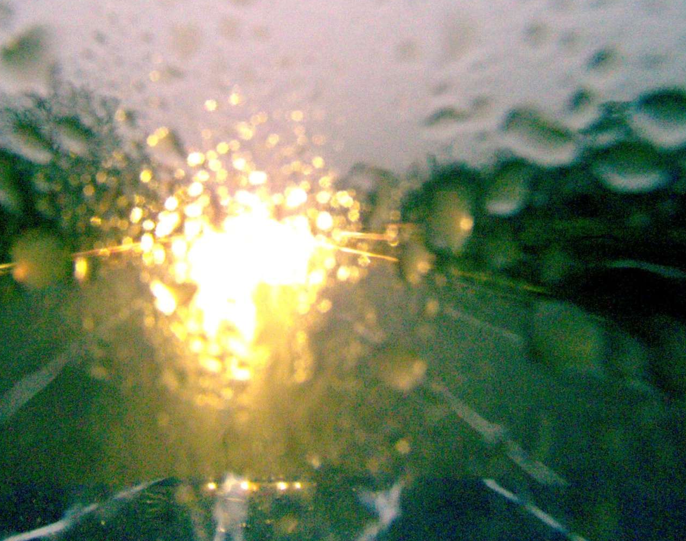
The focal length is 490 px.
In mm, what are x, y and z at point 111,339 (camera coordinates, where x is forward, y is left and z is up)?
(7097, 3589, -1076)

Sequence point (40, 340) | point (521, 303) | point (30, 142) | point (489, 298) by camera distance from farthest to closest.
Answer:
point (30, 142) → point (489, 298) → point (521, 303) → point (40, 340)

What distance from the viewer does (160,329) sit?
7.75 meters

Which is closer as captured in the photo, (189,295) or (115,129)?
(189,295)

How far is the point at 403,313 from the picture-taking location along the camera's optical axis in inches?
368

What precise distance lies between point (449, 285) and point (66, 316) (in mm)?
8919

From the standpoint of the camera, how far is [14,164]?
47619 millimetres

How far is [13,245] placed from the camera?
18.8 meters

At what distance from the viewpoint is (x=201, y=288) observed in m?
13.1

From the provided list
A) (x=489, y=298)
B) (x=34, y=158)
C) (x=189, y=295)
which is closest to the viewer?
(x=489, y=298)

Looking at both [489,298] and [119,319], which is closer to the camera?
[119,319]

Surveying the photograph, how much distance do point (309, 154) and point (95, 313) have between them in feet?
26.9

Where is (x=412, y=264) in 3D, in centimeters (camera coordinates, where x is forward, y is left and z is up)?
(1847, -225, 27)

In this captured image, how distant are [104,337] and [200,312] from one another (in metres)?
2.34

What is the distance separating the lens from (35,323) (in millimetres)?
8120

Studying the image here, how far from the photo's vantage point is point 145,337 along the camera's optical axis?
7.21 m

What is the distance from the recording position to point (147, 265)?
831 inches

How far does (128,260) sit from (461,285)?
17.7 metres

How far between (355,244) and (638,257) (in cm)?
1996

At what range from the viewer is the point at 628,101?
87.2m

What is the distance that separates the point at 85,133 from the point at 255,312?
51197 millimetres

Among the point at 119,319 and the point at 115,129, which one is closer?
the point at 119,319

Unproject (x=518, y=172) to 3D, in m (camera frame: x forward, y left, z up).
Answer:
(78.22, -24.55, 14.62)
